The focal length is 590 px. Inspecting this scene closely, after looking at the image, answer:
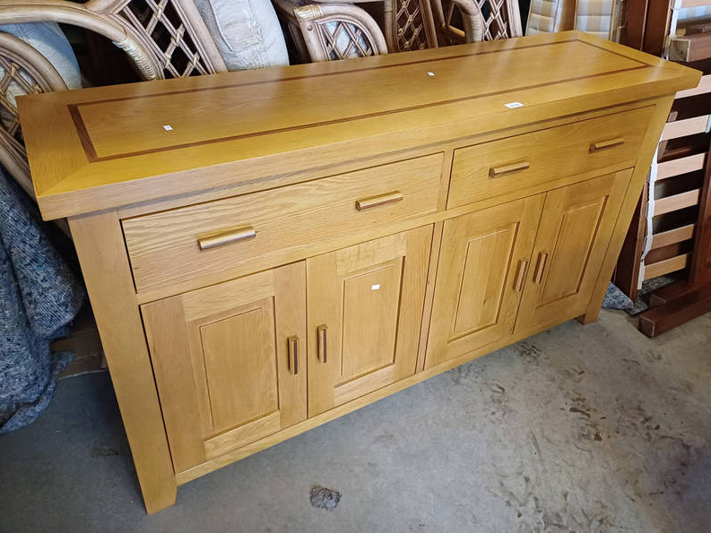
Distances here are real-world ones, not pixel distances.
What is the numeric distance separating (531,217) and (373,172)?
1.72 feet

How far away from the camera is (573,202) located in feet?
4.99

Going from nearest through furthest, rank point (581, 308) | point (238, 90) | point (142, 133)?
point (142, 133), point (238, 90), point (581, 308)

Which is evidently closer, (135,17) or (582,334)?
(135,17)

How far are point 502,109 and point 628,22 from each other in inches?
34.3

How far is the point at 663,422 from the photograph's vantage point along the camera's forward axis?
1.62 meters

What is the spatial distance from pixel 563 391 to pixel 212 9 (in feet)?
4.51

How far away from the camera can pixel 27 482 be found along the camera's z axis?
140cm

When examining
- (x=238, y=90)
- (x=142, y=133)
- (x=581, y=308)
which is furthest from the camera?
(x=581, y=308)

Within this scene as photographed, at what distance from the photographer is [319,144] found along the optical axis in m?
1.03

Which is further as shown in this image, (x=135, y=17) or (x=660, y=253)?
(x=660, y=253)

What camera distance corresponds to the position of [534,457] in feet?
4.96

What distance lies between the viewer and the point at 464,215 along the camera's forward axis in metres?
1.35

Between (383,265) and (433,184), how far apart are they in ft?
0.69

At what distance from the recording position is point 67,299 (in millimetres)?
1401

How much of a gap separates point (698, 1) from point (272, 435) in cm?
171

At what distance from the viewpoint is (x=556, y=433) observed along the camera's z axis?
62.2 inches

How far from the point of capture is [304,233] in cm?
113

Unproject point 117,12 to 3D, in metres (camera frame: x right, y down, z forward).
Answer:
(-0.51, -0.55, 1.26)

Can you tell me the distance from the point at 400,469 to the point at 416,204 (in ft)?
2.22

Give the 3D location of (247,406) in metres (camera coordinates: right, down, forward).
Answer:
(-0.24, 0.31, 1.32)

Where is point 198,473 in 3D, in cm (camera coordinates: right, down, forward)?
(-36, 47, 134)
